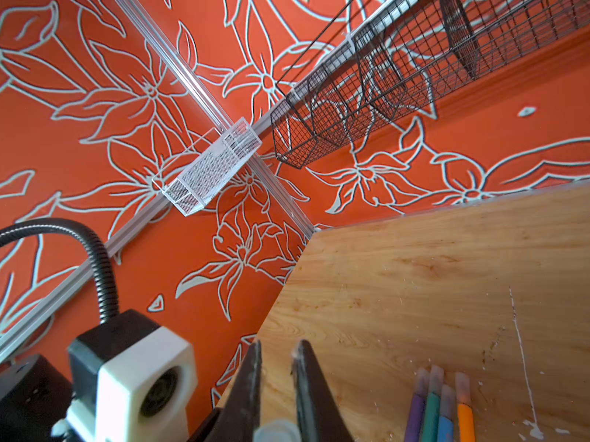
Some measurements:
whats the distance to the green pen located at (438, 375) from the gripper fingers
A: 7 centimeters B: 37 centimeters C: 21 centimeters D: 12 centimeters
B: 37 centimeters

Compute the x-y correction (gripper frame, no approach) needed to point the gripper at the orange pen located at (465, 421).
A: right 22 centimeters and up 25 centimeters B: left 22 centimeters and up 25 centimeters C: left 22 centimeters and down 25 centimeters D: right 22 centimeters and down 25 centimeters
D: right 22 centimeters and down 25 centimeters

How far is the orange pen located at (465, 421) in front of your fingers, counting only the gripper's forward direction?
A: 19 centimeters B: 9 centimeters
B: 9 centimeters

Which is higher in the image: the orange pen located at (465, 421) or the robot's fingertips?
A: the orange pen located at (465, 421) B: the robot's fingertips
B: the robot's fingertips

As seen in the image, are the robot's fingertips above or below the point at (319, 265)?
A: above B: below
B: below

